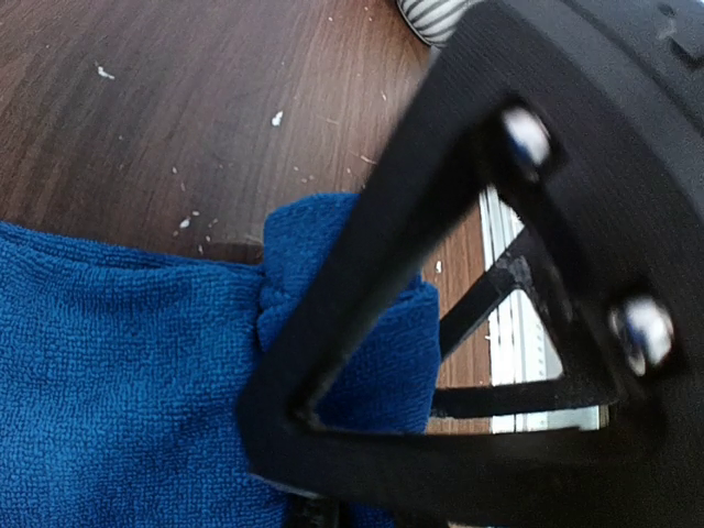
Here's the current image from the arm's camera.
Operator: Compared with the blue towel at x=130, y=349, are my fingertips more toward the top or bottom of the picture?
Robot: Bottom
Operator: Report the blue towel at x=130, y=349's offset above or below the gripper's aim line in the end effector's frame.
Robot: Up 4.2 cm
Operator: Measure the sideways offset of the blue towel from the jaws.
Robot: Left 5.4 cm
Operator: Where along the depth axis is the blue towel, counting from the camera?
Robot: 7.2 cm
